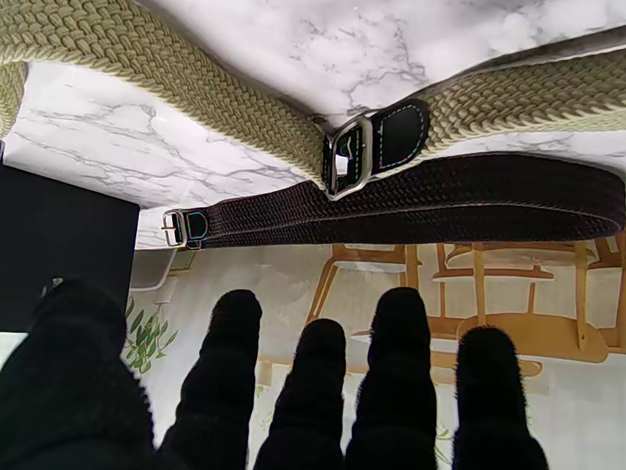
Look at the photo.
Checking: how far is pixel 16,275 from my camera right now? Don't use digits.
thirty-six centimetres

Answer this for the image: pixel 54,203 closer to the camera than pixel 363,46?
no

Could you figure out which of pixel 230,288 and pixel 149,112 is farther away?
pixel 230,288

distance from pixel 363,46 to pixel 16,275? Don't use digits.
thirty-six centimetres

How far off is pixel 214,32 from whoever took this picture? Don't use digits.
eighteen centimetres

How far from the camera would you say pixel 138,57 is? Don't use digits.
sixteen centimetres

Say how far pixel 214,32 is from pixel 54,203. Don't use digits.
thirty centimetres

